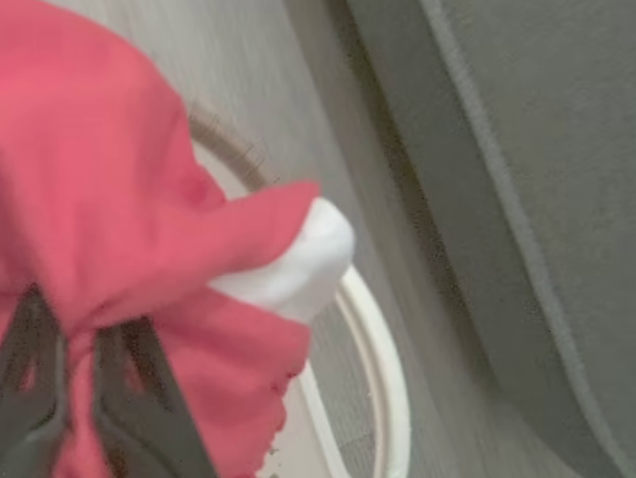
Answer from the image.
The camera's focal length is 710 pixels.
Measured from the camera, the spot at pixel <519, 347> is 0.43 m away.
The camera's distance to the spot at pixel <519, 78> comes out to 0.37 m.
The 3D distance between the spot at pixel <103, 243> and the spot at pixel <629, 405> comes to 0.35 m.
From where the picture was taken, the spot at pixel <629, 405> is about 0.38 m away.
